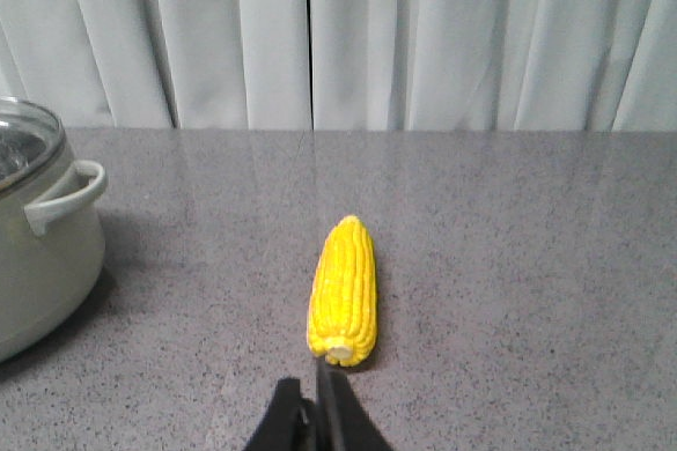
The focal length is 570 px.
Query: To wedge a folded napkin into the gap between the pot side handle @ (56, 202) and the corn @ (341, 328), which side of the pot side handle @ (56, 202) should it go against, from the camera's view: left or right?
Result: Right
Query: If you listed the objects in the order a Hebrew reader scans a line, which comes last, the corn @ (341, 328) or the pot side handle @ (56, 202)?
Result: The pot side handle
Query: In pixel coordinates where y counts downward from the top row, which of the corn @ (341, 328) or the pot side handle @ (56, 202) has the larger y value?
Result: The corn
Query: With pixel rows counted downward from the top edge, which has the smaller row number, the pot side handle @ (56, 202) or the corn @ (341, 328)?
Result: The pot side handle
